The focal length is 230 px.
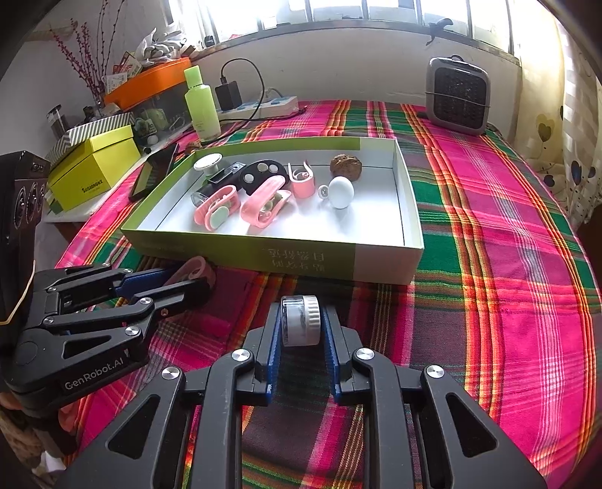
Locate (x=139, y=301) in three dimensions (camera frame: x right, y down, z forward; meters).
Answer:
(-0.088, 0.027, 0.103)

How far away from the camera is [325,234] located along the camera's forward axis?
173mm

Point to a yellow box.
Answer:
(94, 165)

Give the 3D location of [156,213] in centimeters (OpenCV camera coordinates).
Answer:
(-15.1, -4.1, 21.0)

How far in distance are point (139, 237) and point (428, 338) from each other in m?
0.228

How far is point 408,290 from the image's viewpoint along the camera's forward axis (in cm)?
13.3

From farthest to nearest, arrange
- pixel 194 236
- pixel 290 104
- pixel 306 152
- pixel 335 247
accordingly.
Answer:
pixel 290 104 > pixel 306 152 > pixel 194 236 > pixel 335 247

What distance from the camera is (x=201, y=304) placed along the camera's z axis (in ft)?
0.473

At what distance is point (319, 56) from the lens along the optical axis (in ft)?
1.413

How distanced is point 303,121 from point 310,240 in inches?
12.87

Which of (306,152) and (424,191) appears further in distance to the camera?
(306,152)

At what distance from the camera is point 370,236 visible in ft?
0.540

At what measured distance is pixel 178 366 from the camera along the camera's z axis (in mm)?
121

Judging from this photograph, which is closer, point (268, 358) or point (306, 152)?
point (268, 358)

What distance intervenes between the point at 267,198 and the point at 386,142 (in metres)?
0.133

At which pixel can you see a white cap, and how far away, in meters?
[301, 320], 0.107 meters

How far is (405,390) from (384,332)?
5.9cm

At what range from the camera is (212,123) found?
0.362 meters

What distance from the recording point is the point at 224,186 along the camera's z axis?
8.26 inches
